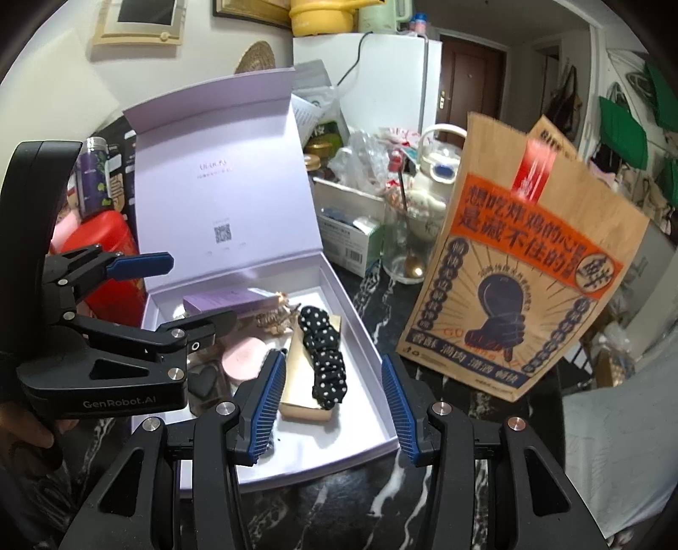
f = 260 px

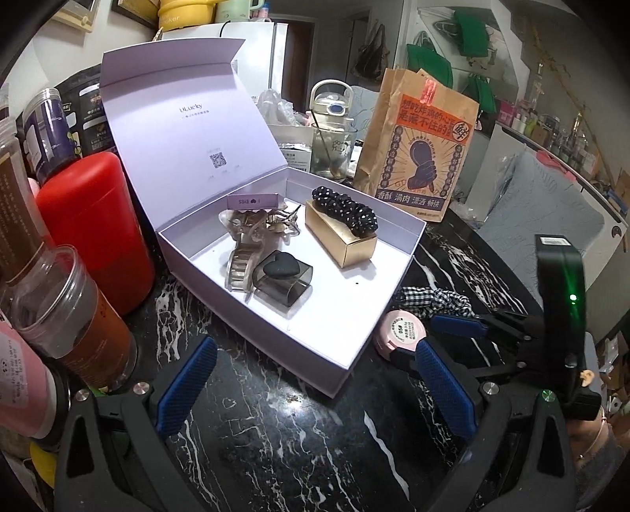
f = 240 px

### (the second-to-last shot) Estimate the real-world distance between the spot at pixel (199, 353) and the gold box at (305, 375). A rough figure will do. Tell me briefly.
Estimated: 12 cm.

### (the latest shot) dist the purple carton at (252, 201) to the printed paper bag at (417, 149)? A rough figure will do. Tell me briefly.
~25 cm

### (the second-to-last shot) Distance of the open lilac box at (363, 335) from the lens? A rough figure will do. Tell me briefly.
Maybe 23 cm.

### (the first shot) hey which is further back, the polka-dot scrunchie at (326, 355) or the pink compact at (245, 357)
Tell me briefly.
Probably the pink compact.

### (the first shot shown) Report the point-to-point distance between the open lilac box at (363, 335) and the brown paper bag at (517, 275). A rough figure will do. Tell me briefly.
They're about 14 cm apart.

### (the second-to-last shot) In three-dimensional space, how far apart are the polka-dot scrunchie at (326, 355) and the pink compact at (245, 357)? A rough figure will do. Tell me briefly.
It comes to 9 cm.

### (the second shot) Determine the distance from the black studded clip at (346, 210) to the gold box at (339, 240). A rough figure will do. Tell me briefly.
~4 cm

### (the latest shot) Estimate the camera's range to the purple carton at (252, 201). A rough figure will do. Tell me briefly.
Somewhere near 22 cm.

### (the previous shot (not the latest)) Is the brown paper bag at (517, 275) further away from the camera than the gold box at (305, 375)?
No.

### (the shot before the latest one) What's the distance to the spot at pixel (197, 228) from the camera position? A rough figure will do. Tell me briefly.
About 27 cm from the camera.

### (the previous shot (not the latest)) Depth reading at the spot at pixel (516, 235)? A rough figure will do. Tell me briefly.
Approximately 14 cm.

